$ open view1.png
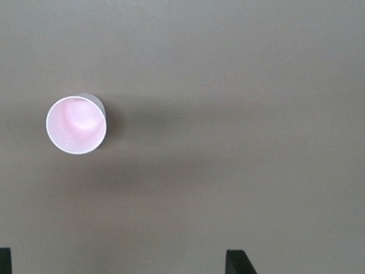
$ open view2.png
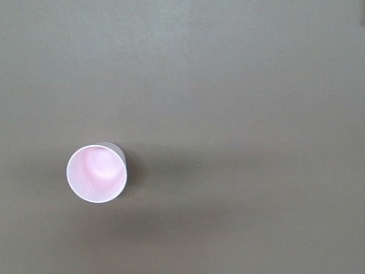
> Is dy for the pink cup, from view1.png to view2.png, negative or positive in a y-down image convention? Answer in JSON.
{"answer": "positive"}
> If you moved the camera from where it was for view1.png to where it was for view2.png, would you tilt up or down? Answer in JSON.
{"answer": "up"}
